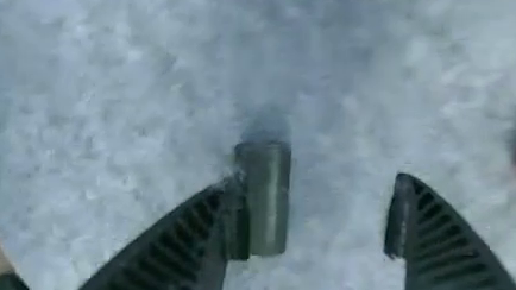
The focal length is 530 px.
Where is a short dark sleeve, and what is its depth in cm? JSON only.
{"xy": [263, 199], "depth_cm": 16.5}
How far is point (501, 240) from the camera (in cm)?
17.7
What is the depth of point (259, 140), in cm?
17.8
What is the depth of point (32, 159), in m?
0.179
